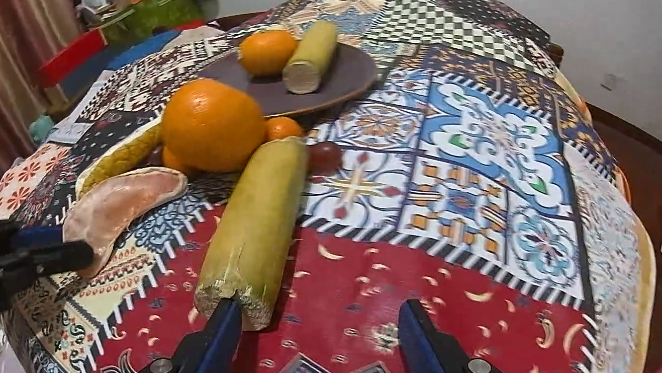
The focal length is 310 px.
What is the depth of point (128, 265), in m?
0.163
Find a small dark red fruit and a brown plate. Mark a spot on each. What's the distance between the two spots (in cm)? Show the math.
Small dark red fruit: at (325, 154), depth: about 18.8 cm
Brown plate: at (353, 72), depth: about 26.6 cm
Gap across the image: about 10.6 cm
Depth gap = 26.6 - 18.8 = 7.8 cm
Straight-line distance = sqrt(gap across the image^2 + depth gap^2) = sqrt(10.6^2 + 7.8^2) = 13.2 cm
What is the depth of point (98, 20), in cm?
108.1
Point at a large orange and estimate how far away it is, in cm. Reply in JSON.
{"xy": [213, 127], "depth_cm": 16.4}
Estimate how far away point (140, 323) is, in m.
0.134
